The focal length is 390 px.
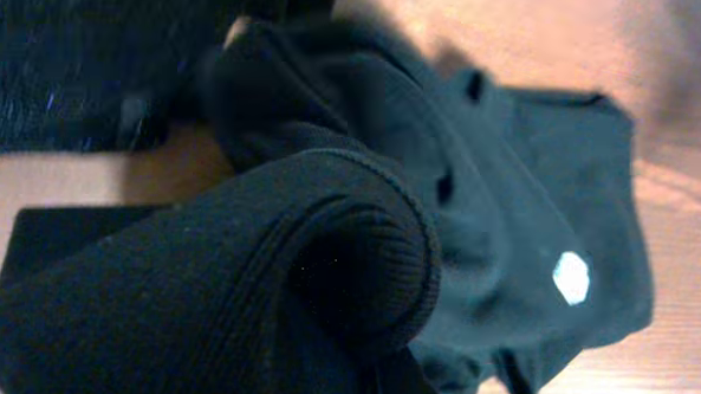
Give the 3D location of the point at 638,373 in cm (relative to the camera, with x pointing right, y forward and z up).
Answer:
(23.7, 31.0, -14.4)

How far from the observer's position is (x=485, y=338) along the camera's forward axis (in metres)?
0.255

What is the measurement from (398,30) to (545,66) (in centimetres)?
11.6

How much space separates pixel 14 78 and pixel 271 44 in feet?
0.365

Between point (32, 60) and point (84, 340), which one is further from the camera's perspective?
point (32, 60)

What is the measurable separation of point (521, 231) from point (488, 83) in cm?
10.5

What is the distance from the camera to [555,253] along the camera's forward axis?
0.277 meters

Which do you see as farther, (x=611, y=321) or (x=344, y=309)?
(x=611, y=321)

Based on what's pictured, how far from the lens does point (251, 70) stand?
203 mm

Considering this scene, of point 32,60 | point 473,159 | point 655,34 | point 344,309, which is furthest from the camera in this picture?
point 655,34

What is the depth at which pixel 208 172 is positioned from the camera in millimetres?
214

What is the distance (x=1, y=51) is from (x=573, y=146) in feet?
1.076

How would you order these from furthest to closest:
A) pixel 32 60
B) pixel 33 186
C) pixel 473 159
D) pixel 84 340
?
pixel 473 159 > pixel 33 186 > pixel 32 60 > pixel 84 340

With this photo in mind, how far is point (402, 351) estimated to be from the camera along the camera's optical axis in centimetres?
7.7

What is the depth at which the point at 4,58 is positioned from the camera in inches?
5.71

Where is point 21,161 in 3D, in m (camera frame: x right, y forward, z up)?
(-0.165, 0.191, 0.018)

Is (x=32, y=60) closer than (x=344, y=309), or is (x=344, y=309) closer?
(x=344, y=309)

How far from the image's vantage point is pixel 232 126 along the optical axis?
0.202 metres

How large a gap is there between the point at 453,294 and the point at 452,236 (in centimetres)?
3.7

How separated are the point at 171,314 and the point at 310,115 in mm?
166

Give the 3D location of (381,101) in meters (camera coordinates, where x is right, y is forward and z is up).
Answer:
(0.018, 0.228, 0.057)

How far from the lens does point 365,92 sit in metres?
0.224

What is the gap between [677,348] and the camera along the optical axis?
12.68 inches
